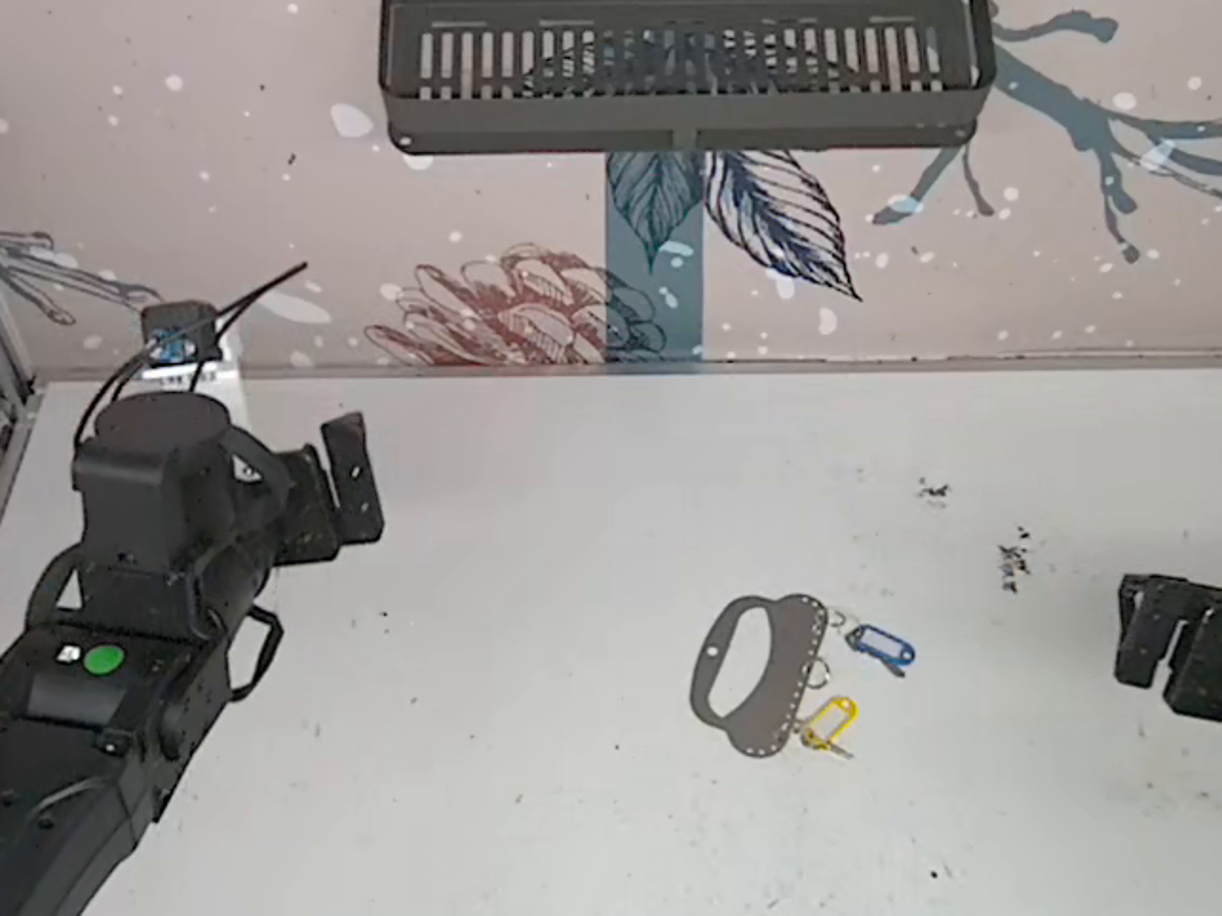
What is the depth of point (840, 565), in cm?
111.7
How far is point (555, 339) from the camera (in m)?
1.280
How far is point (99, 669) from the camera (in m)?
0.566
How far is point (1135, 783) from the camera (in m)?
0.977
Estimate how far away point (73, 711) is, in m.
0.549
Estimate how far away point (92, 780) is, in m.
0.526
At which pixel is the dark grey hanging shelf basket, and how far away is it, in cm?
(479, 54), 97.3 cm
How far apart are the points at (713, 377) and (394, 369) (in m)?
0.298
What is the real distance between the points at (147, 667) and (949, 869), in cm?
59.2
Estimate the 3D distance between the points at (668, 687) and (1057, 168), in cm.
53.7
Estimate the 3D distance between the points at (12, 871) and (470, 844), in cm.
51.2
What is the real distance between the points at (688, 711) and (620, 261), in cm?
42.4
